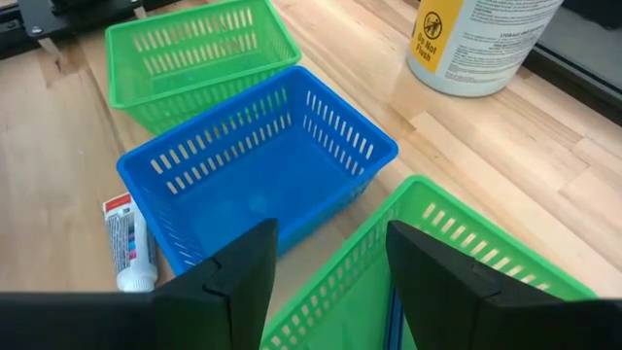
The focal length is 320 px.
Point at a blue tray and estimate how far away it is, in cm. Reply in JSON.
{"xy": [277, 157], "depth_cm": 27.1}
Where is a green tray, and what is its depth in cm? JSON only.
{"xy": [195, 53], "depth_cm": 32.7}
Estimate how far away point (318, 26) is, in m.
0.38
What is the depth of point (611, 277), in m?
0.21
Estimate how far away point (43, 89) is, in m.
0.33
